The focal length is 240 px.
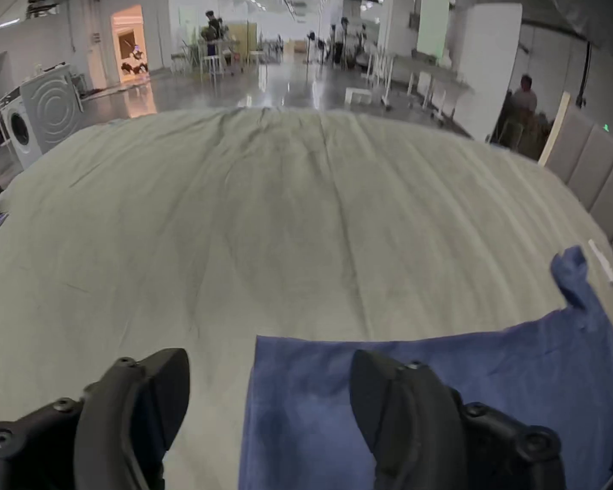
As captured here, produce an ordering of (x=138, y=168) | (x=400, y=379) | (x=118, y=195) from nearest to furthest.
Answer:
(x=400, y=379)
(x=118, y=195)
(x=138, y=168)

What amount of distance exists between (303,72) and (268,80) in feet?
3.996

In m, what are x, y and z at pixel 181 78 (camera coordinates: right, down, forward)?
(-2.527, -3.585, 3.888)

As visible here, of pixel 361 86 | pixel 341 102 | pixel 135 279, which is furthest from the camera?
pixel 361 86

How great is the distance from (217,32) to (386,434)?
6447mm

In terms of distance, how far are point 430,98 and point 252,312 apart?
4.394 m

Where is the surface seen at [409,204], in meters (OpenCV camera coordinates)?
(0.156, -0.060, 0.346)

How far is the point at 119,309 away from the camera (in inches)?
7.07

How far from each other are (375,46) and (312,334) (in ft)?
22.692

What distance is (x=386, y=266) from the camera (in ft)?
0.838

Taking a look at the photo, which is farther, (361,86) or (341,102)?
(361,86)

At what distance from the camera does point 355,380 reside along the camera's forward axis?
4.07 inches

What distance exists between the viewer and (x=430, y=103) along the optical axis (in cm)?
324.6

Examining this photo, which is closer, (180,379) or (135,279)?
(180,379)

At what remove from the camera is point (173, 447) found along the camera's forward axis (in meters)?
0.114

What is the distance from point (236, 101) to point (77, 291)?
3.022 metres

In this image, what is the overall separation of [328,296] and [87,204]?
388 millimetres

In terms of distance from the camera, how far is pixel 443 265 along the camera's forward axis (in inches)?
10.49

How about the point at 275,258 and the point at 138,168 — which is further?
the point at 138,168

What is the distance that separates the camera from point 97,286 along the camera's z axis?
19.0 centimetres

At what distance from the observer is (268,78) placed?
11.925ft

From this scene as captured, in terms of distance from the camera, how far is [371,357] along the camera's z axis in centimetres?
9.5

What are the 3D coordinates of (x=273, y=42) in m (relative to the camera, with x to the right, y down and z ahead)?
(-0.652, -5.284, 4.871)
